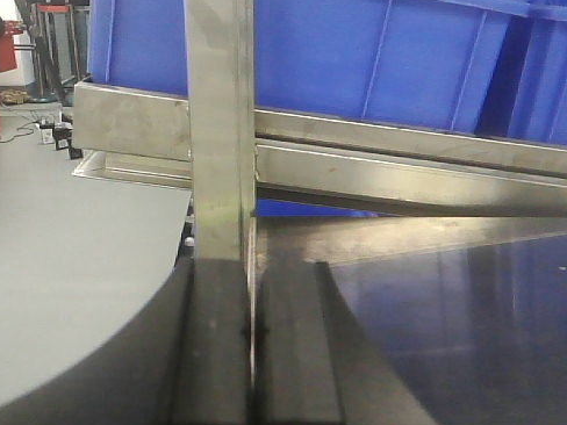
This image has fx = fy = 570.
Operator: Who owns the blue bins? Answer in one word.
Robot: Unknown
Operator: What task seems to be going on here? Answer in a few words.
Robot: Unclear, maybe approaching a shelf
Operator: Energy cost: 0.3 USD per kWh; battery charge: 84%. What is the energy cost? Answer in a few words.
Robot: 0.3 USD per kWh
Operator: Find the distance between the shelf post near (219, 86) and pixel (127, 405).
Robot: 49.1 cm
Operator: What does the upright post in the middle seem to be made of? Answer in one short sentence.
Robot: It seems to be made of metal.
